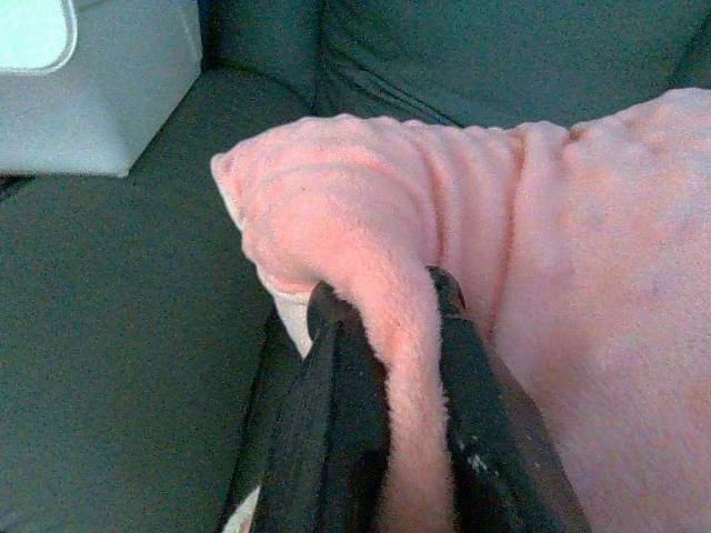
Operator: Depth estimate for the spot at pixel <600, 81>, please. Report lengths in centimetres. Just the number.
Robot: 55
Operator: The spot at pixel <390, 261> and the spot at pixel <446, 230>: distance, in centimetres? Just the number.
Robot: 4
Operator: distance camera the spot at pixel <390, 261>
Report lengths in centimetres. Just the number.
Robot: 7
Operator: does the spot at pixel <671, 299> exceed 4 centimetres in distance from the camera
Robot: yep
